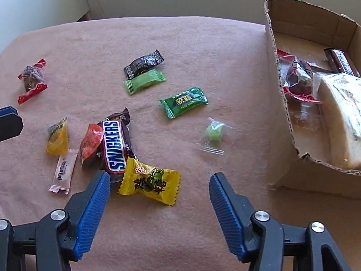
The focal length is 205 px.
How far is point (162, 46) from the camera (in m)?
0.28
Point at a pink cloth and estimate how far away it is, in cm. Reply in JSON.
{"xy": [190, 246], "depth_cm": 12.9}
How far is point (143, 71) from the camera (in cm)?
25.0
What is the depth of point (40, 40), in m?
0.39
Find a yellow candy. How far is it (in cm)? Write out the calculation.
Location: (149, 181)
Endpoints: (147, 197), (155, 166)
Size in the image = sqrt((155 - 147)^2 + (197 - 166)^2) = 32 px
Actual size ≈ 2.4 cm
Distance from the camera = focal length * actual size / size in the image = 205 * 2.4 / 32 = 15.4 cm
